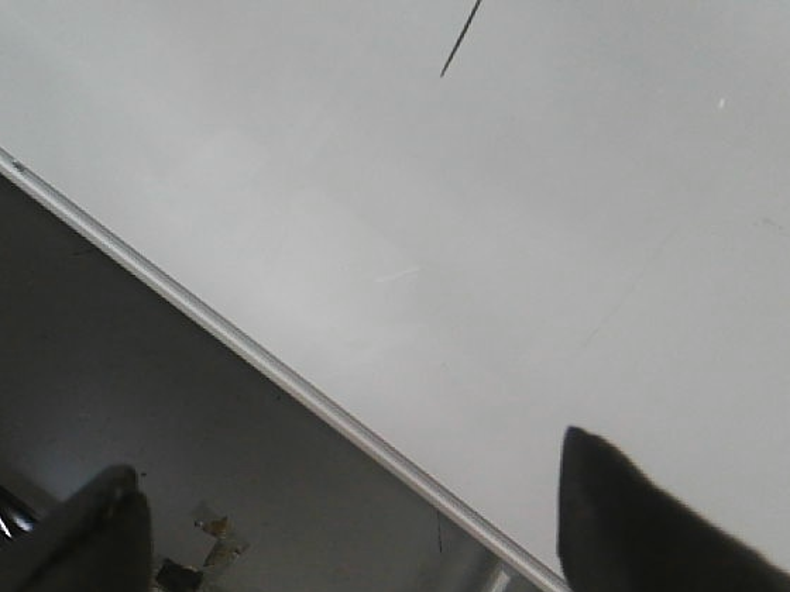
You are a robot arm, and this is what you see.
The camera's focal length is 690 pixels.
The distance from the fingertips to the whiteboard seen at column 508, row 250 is 0.27 m.
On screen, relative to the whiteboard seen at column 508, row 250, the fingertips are lower.
